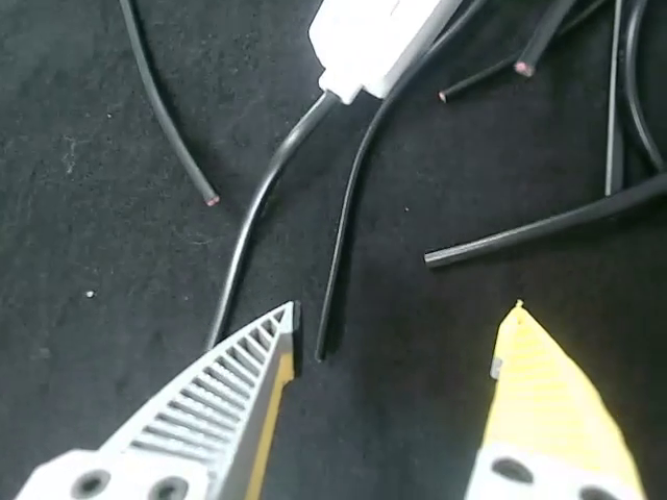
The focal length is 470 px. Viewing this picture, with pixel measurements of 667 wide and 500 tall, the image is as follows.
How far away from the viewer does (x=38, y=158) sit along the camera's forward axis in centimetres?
17.4

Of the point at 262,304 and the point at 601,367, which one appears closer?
the point at 601,367

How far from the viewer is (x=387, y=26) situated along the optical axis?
0.128m

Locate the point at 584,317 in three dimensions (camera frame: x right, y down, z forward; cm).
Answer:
(7.0, 1.9, 12.7)

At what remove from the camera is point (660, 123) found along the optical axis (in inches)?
5.03

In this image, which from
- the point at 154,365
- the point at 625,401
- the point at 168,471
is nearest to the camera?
the point at 168,471

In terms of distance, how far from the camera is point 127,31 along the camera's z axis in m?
0.171

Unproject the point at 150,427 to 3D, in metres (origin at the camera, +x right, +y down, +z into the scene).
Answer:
(-0.030, 0.033, 0.085)

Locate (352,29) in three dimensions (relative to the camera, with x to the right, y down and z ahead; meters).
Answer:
(0.009, -0.059, 0.130)

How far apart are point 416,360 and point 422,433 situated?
2.0cm

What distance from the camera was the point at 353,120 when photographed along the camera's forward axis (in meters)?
0.147

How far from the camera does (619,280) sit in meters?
0.126

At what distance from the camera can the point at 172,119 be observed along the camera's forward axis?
0.533ft

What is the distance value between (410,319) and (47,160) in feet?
0.460

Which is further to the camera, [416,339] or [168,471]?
[416,339]

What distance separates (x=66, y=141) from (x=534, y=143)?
0.515ft

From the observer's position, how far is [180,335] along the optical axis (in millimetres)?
153

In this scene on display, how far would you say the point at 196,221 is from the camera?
15.7 centimetres

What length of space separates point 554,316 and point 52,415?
0.532 ft

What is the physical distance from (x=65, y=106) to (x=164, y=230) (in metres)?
0.063

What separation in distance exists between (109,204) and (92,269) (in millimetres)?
23

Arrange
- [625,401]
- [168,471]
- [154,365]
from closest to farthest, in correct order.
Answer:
1. [168,471]
2. [625,401]
3. [154,365]

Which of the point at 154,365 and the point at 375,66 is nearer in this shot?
the point at 375,66
